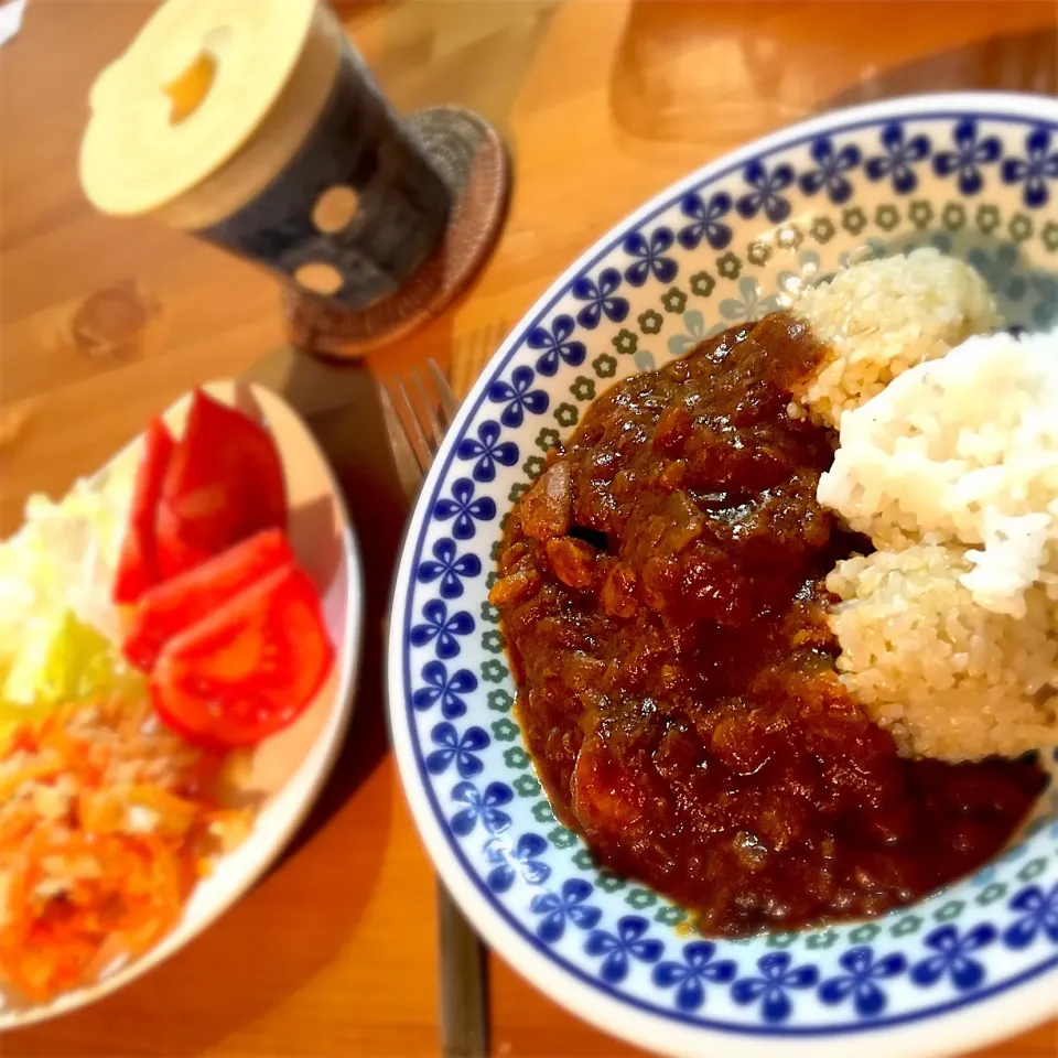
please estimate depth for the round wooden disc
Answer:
518 mm
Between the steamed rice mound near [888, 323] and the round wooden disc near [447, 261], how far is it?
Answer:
204 mm
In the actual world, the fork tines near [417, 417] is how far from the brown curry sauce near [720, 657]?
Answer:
140 mm
